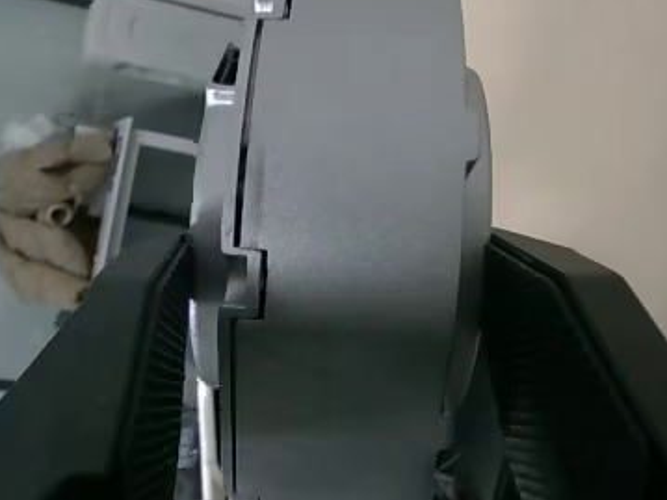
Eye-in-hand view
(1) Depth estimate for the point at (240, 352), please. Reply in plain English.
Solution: The distance between the lens and the point at (240, 352) is 0.091 m.
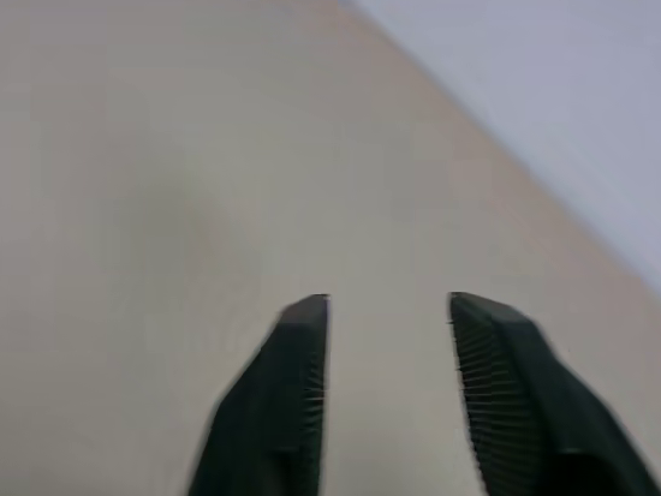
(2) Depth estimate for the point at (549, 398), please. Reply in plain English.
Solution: The distance between the lens and the point at (549, 398) is 0.064 m.
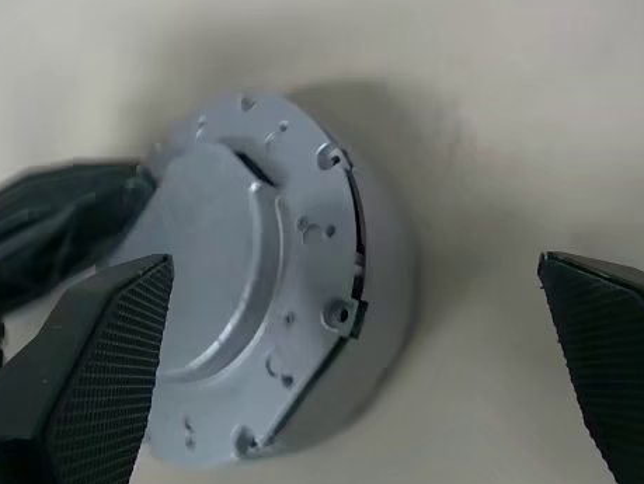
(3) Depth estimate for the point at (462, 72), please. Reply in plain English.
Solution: The distance between the lens and the point at (462, 72) is 0.153 m.
